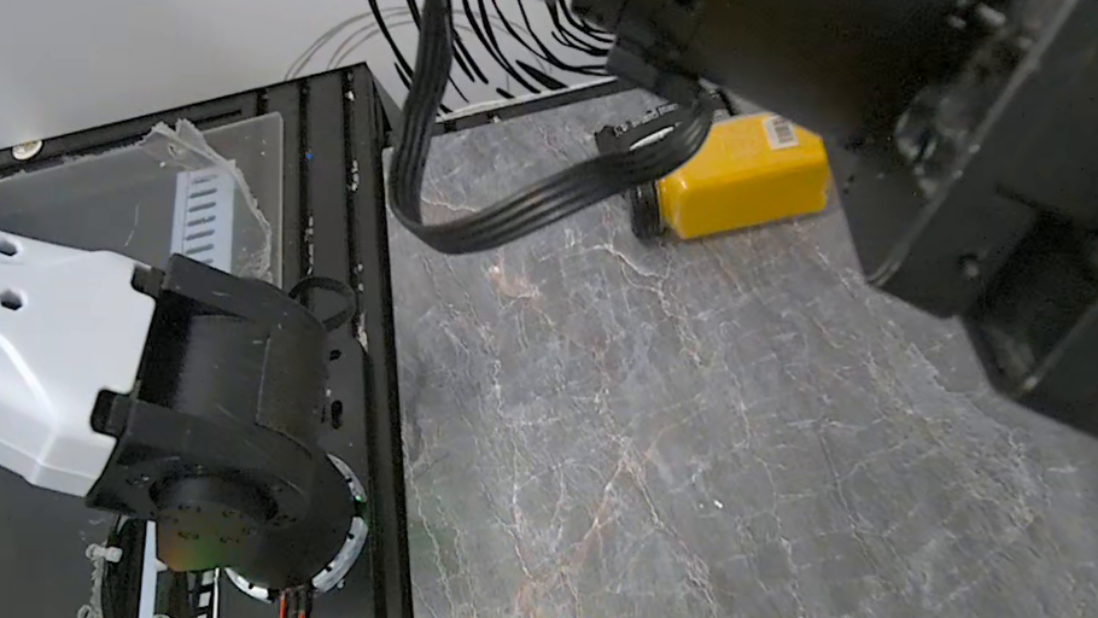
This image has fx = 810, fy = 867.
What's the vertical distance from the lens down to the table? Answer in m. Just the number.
0.353
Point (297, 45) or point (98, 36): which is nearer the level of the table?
point (297, 45)
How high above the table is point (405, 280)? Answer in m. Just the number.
0.000
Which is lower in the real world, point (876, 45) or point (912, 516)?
point (912, 516)
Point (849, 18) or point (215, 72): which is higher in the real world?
point (849, 18)
